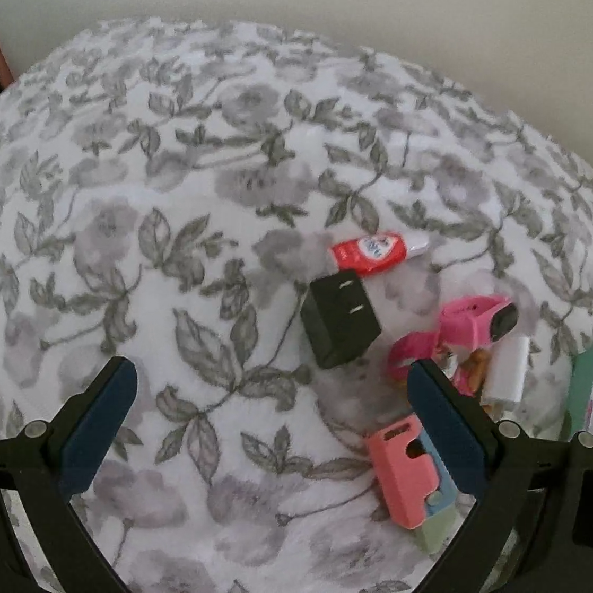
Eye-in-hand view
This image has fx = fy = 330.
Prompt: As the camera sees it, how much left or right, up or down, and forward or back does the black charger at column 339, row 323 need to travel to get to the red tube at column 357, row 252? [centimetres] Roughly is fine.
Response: right: 2 centimetres, up: 4 centimetres, forward: 5 centimetres

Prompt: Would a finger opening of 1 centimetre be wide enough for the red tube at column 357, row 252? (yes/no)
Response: no

